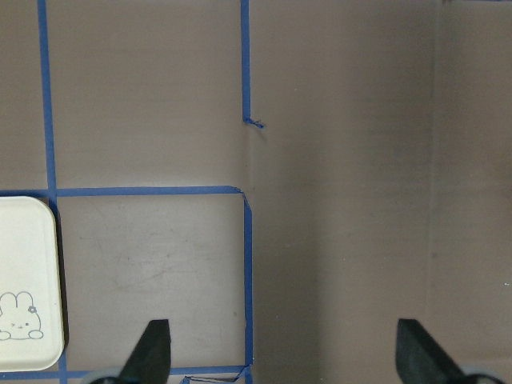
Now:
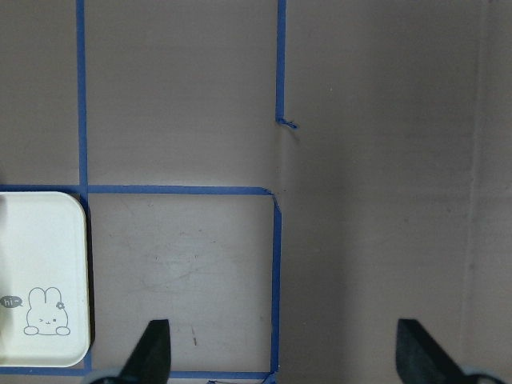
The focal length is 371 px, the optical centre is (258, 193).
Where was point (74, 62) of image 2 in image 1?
[37, 65]
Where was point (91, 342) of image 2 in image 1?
[65, 344]
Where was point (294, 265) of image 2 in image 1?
[265, 260]
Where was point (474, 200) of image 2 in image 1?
[433, 192]
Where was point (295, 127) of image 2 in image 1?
[262, 127]
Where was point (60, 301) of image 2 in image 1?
[32, 305]
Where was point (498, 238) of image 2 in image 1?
[457, 228]
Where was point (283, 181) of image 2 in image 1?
[252, 179]
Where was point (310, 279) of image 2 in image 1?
[281, 274]
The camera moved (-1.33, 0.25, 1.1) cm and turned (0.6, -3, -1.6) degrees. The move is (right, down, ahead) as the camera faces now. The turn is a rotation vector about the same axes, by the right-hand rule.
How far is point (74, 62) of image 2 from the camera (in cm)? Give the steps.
In image 1: (37, 65)
Lens distortion: small
Corrected for the turn = (37, 65) rotated by (-0.6, 3, 1.6) degrees = (67, 67)
Parallax in x = 67 - 74 = -7 px, too small to triangulate
Depth: about 44.5 cm
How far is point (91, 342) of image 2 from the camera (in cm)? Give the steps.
In image 1: (65, 344)
Lens distortion: small
Corrected for the turn = (65, 344) rotated by (-0.6, 3, 1.6) degrees = (84, 340)
Parallax in x = 84 - 91 = -7 px, too small to triangulate
Depth: about 47.4 cm
